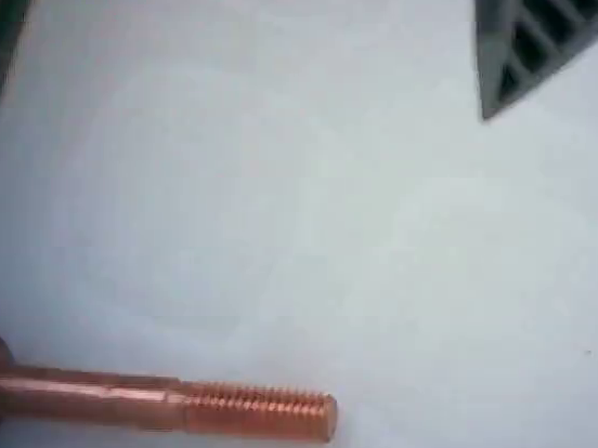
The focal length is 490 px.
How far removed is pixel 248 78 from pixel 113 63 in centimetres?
5.5

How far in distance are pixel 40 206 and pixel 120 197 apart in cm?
3.4

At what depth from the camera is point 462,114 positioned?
0.701 feet

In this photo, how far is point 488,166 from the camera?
0.219 meters

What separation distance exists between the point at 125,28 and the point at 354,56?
0.095 meters

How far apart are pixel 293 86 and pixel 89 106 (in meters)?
0.085

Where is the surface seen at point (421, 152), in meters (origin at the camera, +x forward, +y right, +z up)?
(0.216, 0.055, 0.032)

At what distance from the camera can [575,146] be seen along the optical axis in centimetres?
21.8

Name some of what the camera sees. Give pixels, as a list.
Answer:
- bare copper bolt (150, 400)

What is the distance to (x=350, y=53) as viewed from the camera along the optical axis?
0.206 meters

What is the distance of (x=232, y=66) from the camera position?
0.673ft

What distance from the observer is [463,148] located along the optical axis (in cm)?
21.7

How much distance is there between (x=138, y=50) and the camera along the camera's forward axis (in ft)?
0.662

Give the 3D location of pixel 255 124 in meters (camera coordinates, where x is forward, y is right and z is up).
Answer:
(0.210, -0.019, 0.043)

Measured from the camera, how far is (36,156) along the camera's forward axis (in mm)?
208
